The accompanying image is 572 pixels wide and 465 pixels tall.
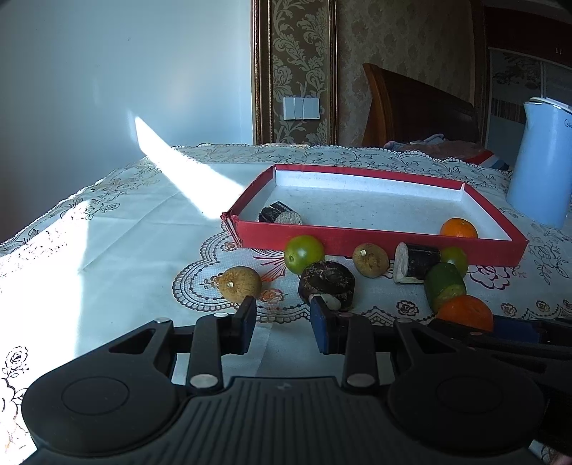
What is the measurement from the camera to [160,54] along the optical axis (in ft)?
2.14

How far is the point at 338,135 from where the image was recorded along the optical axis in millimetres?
1176

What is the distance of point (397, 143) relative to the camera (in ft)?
3.85

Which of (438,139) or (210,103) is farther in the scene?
(438,139)

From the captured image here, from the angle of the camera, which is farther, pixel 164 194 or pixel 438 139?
pixel 438 139

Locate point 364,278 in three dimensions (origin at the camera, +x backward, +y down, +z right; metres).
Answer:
(-0.215, 0.034, 0.068)

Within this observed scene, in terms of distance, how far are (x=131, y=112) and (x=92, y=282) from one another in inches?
29.21

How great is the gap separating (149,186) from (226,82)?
589 mm

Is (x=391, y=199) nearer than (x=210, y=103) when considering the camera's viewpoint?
Yes

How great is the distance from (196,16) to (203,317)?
38.80 inches

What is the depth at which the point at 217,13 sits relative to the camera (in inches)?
26.05

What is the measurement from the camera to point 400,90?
3.875 ft

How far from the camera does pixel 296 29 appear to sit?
786 millimetres

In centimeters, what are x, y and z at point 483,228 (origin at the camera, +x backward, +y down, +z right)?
(-28.4, -1.3, 27.0)

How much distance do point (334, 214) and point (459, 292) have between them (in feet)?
0.60

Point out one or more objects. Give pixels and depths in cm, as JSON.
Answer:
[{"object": "brown fruit", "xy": [239, 282], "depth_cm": 18.0}]

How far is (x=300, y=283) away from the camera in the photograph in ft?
0.61

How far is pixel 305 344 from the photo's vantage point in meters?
0.16
